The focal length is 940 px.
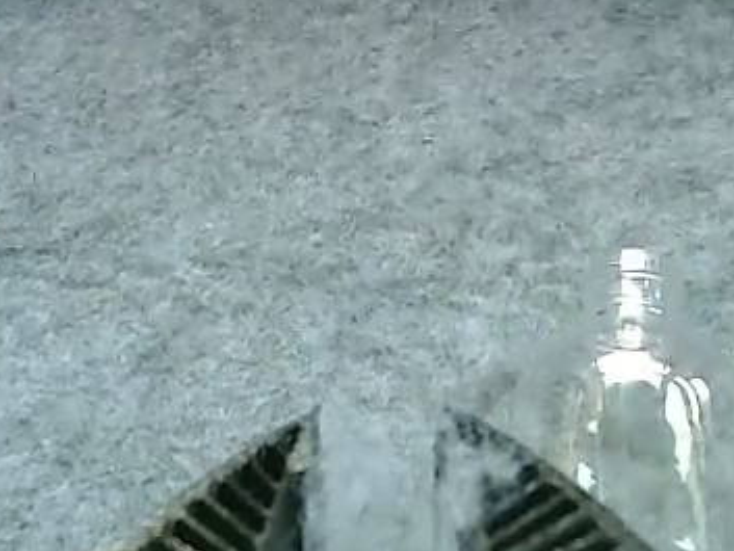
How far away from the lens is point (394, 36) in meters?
0.253

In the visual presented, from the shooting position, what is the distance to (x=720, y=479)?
17.6cm

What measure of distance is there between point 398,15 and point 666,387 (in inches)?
5.01

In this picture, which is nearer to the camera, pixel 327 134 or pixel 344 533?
pixel 344 533

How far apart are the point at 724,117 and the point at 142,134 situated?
0.144 metres

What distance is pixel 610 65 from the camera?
0.238 meters

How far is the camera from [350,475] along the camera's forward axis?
0.185m

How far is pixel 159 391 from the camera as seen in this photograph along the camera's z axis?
0.201m

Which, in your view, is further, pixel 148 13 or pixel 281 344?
pixel 148 13

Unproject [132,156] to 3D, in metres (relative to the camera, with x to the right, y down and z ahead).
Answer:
(-0.060, -0.030, 0.240)

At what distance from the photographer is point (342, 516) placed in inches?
7.12

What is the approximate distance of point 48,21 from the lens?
0.894ft

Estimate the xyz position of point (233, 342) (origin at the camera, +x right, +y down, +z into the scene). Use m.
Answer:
(-0.029, 0.015, 0.206)

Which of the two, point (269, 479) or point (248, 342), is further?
point (248, 342)

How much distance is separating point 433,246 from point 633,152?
5.3cm

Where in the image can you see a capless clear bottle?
(637, 410)

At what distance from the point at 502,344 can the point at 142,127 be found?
11.2 cm

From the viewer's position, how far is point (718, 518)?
0.172m
